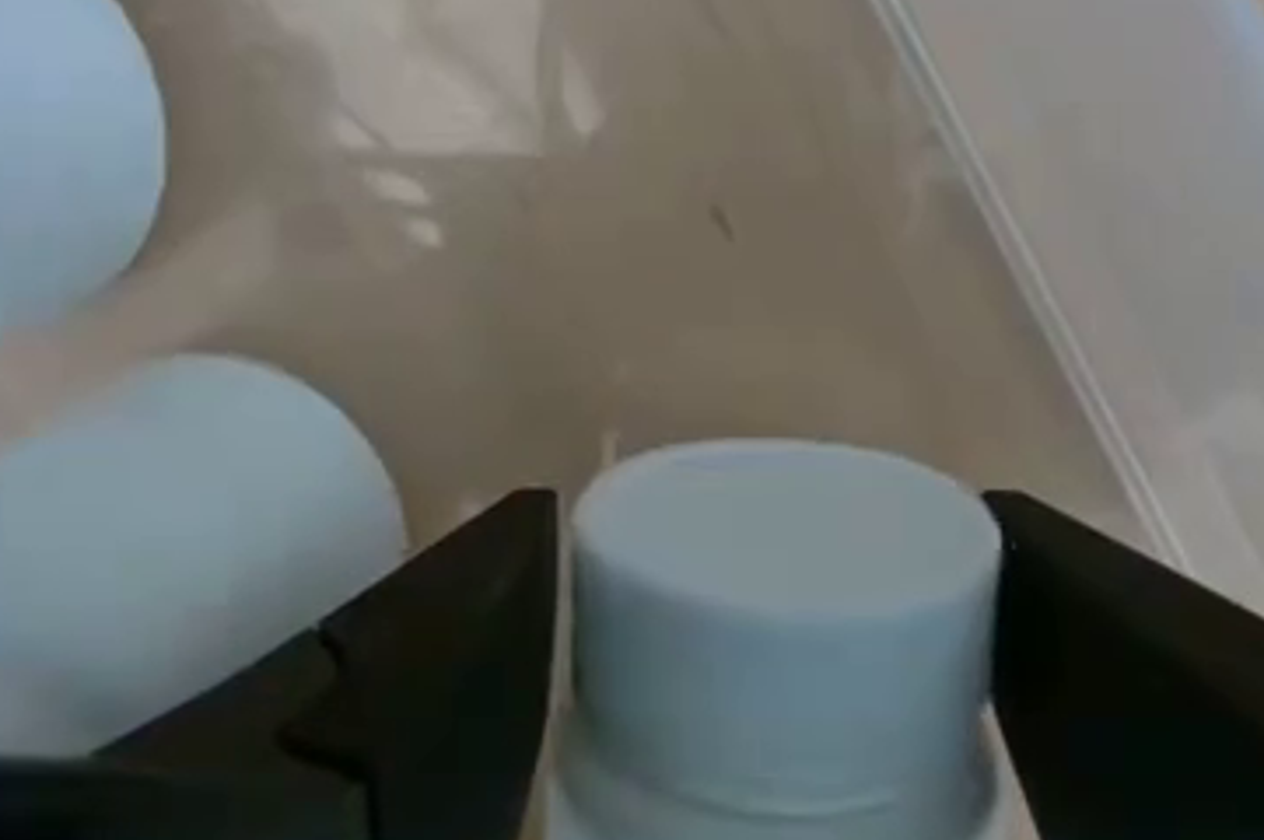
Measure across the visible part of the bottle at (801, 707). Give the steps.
Actual span: about 3.3 cm
Opposite edges: (574, 703), (984, 711)
Span in pixels = sqrt((984 - 574)^2 + (711 - 703)^2) = 410 px
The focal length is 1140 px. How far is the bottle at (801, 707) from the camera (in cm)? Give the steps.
Distance = focal length * actual span / span in pixels = 1140 * 3.3 / 410 = 9.2 cm
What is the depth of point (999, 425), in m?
0.119
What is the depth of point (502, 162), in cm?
11.5
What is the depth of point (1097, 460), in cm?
11.9
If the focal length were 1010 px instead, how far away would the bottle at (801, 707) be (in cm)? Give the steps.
Distance = focal length * actual span / span in pixels = 1010 * 3.3 / 410 = 8.1 cm
